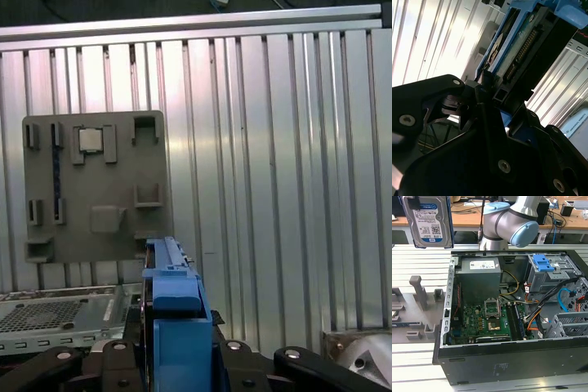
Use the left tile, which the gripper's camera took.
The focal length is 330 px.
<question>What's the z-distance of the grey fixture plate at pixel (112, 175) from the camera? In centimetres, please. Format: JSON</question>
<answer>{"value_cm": 47.8}</answer>
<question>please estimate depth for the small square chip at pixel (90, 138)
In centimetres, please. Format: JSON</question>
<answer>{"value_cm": 46.8}</answer>
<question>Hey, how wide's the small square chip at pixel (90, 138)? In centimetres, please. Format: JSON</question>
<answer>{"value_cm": 3.4}</answer>
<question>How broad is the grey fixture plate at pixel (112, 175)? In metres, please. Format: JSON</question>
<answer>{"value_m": 0.212}</answer>
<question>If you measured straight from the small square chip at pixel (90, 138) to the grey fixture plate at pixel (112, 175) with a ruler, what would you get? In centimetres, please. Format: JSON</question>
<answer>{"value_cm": 6.2}</answer>
